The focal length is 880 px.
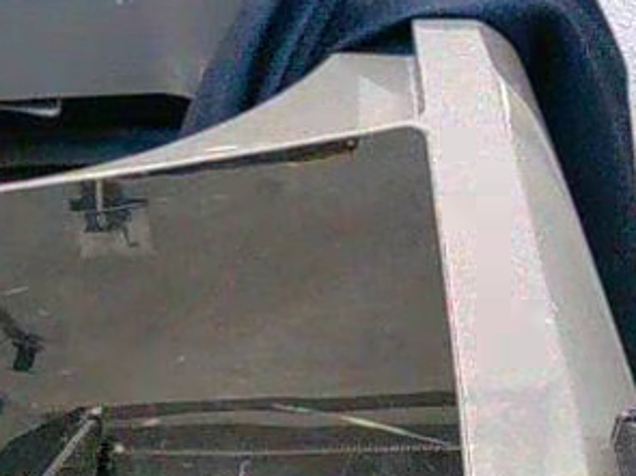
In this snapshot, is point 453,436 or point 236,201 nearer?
point 453,436

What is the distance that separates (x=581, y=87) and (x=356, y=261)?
0.350 ft

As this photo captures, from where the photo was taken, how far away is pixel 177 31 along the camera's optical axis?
1.210 ft

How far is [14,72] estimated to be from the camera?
396 millimetres

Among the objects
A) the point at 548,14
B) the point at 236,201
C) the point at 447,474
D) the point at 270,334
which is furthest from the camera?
the point at 548,14

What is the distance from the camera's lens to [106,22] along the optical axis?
1.247 feet

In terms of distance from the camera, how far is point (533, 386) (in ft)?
0.37

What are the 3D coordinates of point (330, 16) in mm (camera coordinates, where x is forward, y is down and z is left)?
(220, -54, -3)

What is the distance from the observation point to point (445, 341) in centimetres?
12.0

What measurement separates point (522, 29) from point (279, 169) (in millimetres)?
78

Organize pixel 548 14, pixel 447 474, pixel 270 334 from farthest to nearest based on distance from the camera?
pixel 548 14 → pixel 270 334 → pixel 447 474

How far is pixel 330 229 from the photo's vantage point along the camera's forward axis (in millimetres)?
144

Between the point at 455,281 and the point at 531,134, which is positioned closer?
the point at 455,281

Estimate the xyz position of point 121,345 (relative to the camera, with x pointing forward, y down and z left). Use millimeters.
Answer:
(128, 16, 30)

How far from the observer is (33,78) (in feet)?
1.30

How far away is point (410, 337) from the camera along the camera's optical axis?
121mm

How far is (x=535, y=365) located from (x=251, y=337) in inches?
1.58

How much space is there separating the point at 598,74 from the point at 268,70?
0.277 ft

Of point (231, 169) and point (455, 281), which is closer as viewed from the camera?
point (455, 281)

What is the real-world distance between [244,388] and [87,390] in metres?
0.02

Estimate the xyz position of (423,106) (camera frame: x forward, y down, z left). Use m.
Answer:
(0.175, -0.025, -0.020)

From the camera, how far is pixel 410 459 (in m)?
0.10

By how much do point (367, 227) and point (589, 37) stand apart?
4.23 inches
